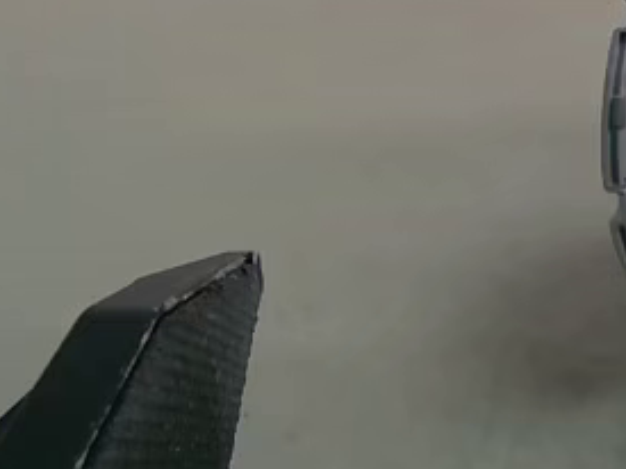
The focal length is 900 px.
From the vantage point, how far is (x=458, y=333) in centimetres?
24.6

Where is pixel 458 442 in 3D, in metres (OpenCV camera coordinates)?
(0.035, 0.050, 0.212)

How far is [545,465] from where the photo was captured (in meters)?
0.203

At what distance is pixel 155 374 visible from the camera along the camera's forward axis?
0.249 feet

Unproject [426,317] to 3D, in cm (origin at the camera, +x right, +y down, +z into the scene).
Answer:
(3.3, 2.4, 25.3)

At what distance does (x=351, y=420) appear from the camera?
0.223 meters

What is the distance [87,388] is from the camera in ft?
0.234

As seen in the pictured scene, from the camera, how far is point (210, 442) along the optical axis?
89mm

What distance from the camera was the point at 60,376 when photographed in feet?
0.240

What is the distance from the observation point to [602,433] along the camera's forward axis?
0.209m

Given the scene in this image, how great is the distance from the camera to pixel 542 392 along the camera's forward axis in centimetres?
22.3

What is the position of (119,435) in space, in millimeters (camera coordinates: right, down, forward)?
(-14, 15, 69)
